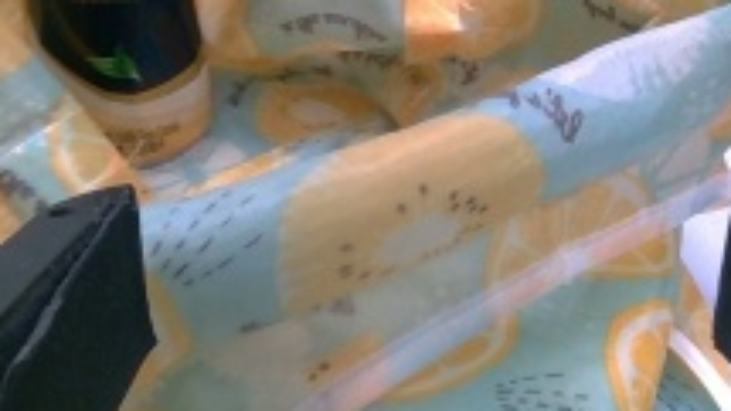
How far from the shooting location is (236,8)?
0.791 feet

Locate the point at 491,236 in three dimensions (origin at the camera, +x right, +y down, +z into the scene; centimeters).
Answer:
(2.0, 0.5, 11.8)

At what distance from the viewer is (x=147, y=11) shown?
20.4 centimetres

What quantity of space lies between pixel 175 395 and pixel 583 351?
0.075 m

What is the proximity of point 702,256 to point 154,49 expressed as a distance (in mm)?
194

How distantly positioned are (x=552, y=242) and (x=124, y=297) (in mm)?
76

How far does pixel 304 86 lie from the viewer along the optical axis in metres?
0.259

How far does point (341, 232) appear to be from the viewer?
0.320ft

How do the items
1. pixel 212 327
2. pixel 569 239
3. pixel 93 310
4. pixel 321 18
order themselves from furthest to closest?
pixel 321 18
pixel 569 239
pixel 212 327
pixel 93 310

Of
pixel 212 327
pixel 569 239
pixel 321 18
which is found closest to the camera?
pixel 212 327

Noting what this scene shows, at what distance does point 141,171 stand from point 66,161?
0.082 metres

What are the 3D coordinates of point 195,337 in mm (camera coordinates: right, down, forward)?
(-23, 18, 100)

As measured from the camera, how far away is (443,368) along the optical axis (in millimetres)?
131

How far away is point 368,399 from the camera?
0.392 ft

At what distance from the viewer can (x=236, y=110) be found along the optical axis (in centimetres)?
25.7

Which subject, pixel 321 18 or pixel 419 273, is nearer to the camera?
pixel 419 273

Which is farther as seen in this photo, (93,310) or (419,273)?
(419,273)

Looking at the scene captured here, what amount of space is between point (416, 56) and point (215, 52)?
0.070 meters

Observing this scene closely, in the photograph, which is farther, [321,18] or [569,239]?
[321,18]

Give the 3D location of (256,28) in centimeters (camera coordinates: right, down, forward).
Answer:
(-3.6, -5.9, 24.4)

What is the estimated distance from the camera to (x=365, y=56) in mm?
240

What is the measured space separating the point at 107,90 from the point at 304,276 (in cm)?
14.0

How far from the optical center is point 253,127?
0.838ft
